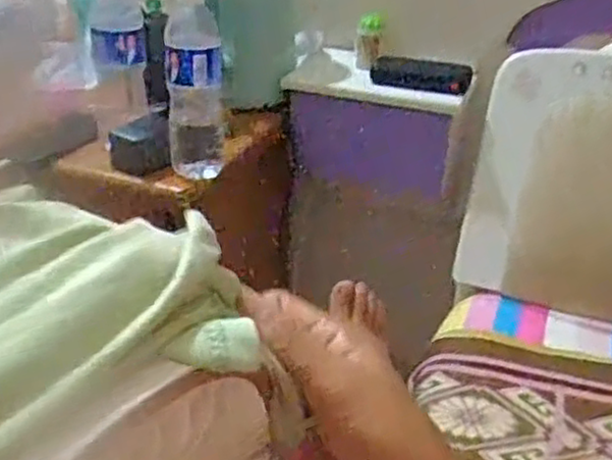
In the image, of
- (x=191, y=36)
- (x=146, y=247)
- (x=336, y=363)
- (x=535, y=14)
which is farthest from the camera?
(x=535, y=14)

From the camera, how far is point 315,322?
33.7 centimetres

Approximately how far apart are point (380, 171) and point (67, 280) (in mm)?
839

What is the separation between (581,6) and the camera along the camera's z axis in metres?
0.889

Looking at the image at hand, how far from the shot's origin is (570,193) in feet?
3.218

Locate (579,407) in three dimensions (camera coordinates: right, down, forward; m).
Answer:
(0.318, 0.206, 0.841)

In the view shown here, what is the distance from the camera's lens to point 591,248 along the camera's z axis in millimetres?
997

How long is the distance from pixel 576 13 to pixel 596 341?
0.415 meters

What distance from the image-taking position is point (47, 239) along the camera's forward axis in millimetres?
225

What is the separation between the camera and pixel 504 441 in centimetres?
79.8

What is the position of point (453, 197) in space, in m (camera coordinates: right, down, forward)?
(0.203, -0.045, 1.002)

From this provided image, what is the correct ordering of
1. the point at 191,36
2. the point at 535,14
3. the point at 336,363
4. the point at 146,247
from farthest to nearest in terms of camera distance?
the point at 535,14 → the point at 191,36 → the point at 336,363 → the point at 146,247

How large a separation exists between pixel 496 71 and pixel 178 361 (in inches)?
32.55

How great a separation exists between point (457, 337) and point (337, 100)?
1.194ft

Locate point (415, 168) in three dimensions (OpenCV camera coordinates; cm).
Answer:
(15.2, -8.4, 100.5)

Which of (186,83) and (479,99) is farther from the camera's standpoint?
(479,99)

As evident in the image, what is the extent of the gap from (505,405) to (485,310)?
0.158 metres

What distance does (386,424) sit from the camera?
312mm

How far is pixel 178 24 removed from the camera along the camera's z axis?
0.793m

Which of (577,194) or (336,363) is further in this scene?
(577,194)

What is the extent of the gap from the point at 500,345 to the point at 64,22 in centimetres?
84.2

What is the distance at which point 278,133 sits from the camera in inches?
38.49

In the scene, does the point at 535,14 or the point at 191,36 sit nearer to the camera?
the point at 191,36
